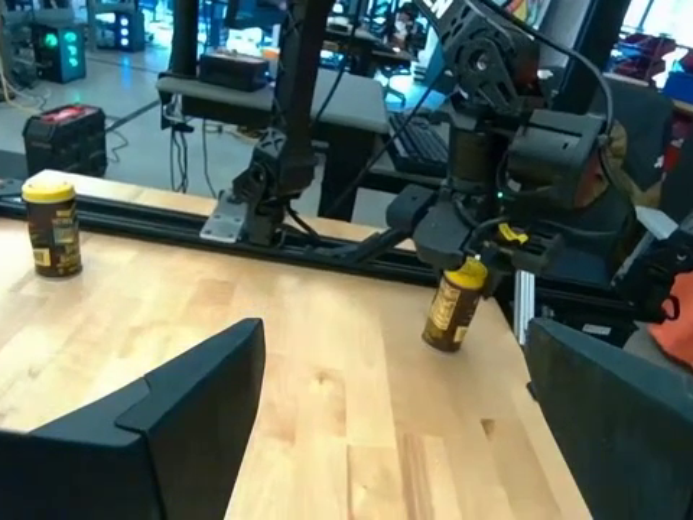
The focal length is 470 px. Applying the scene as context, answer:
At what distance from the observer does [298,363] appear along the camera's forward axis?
498 mm

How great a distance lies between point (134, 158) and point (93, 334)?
2.90 m

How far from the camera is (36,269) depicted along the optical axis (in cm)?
54.2

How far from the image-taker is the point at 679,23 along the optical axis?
3.55 meters

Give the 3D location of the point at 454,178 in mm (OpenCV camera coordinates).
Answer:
(107, -81, 467)

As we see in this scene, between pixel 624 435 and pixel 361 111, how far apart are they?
0.95m

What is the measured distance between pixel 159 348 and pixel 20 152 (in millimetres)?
3126

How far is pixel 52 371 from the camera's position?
42.3 centimetres

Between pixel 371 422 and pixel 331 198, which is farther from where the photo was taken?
pixel 331 198

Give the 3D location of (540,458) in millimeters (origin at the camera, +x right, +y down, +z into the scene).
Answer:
(187, 192, 445)

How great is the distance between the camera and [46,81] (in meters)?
4.16

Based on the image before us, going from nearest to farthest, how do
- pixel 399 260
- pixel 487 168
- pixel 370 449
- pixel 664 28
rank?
1. pixel 370 449
2. pixel 487 168
3. pixel 399 260
4. pixel 664 28

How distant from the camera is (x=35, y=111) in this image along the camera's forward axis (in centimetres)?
360.5

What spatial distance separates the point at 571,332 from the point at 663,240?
26.22 inches

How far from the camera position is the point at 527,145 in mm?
401

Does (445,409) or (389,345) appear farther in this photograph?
(389,345)

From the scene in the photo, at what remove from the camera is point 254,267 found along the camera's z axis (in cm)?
64.8

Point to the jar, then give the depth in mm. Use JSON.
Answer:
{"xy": [452, 306], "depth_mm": 535}
